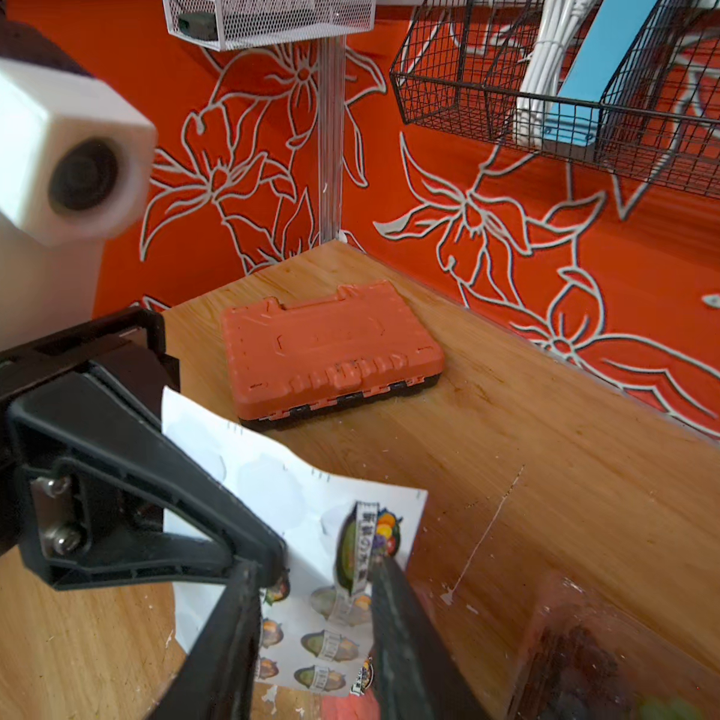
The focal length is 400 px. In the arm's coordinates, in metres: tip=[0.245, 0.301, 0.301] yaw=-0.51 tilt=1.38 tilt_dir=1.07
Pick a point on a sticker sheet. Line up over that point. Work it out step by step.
Sticker sheet: at (339, 518)
Where the gripper would land: (324, 662)
Gap right in the image ≈ 0.005 m
Gap up in the image ≈ 0.014 m
Image right, in the arm's axes = (cos(yaw), sin(yaw)) = (cos(-0.51), sin(-0.51)) = (0.873, -0.488)
Image up, in the arm's axes = (-sin(yaw), cos(yaw)) = (0.488, 0.873)
Move = gap right * image right + gap up * image up = 0.005 * (0.873, -0.488) + 0.014 * (0.488, 0.873) = (0.011, 0.010) m
Goal = tip + move = (0.245, 0.301) + (0.011, 0.010) = (0.256, 0.311) m
Distance to move = sqrt(0.011^2 + 0.010^2) = 0.015 m
Lined up before the move (within 0.02 m)? 0.015 < 0.02, so yes
